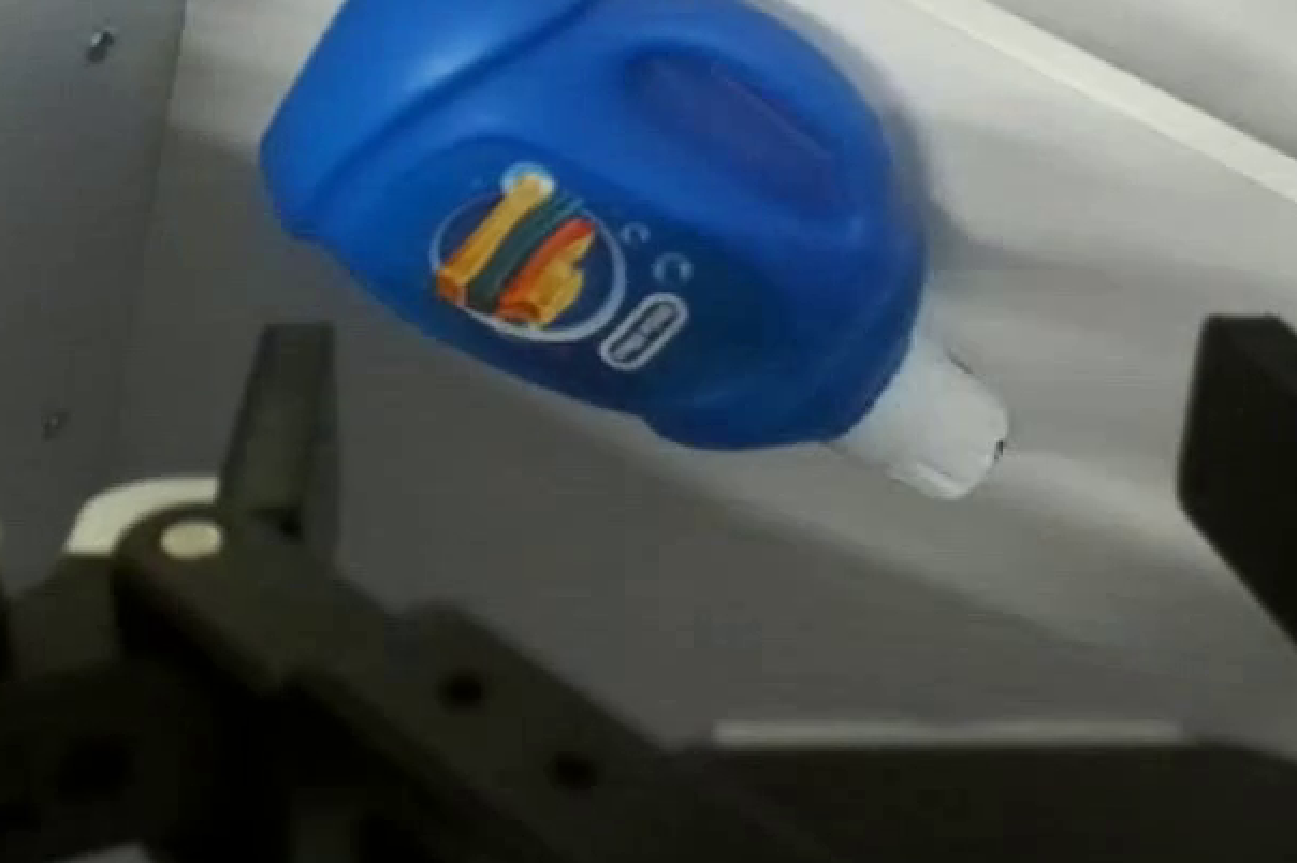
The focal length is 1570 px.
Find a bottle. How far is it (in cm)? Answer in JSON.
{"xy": [617, 179], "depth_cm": 22.8}
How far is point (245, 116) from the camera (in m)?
0.322
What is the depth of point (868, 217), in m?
0.234
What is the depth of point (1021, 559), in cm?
30.0
